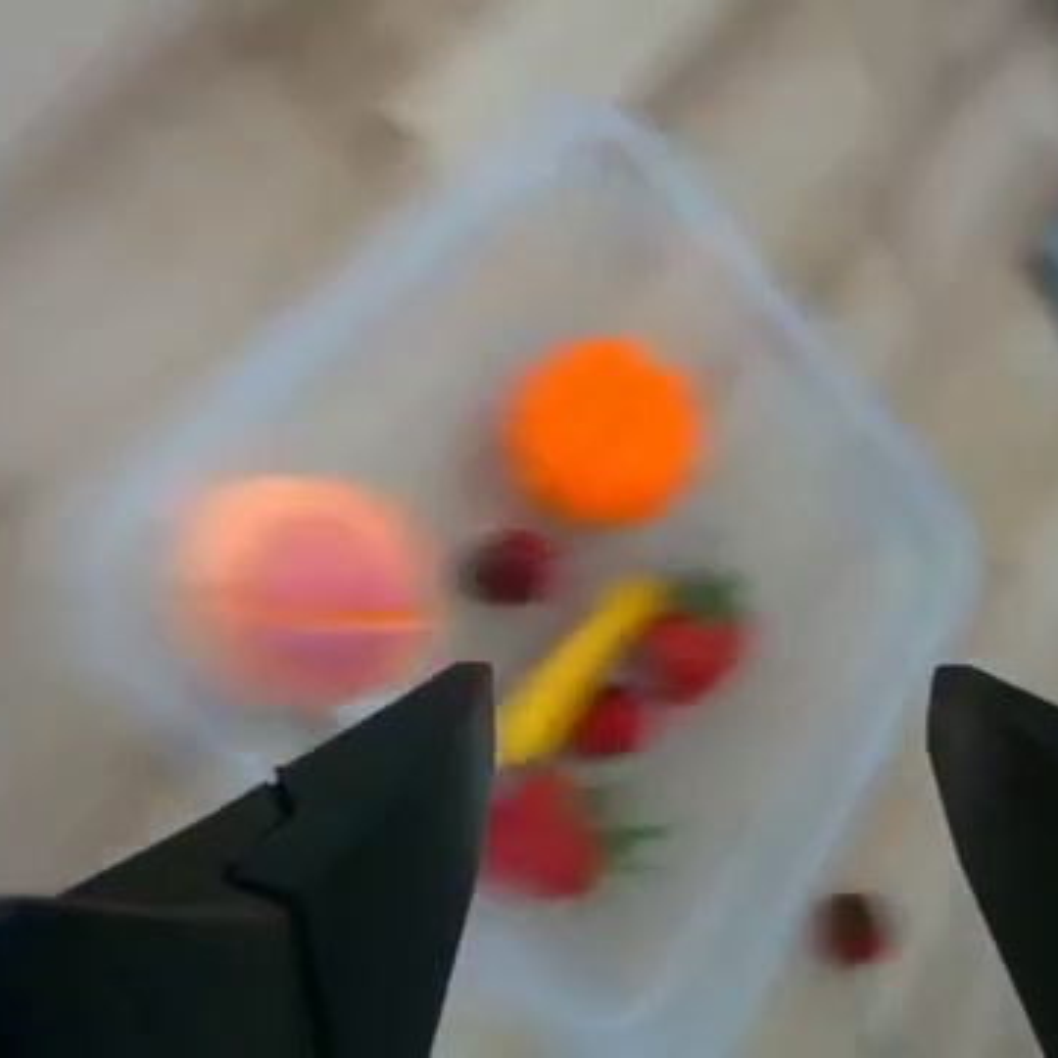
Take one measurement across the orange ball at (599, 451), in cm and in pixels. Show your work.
True span ≈ 4.9 cm
Opposite edges: (599, 336), (599, 521)
Span in pixels = 521 − 336 = 185 px
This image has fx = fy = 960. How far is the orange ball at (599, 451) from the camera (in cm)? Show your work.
Distance = focal length × true span ÷ span in pixels = 960 × 4.9 ÷ 185 = 25.4 cm
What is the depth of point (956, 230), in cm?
38.4
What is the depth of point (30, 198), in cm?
21.8
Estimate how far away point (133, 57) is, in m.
0.233
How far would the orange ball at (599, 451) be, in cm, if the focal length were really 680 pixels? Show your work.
Distance = focal length × true span ÷ span in pixels = 680 × 4.9 ÷ 185 = 18.0 cm
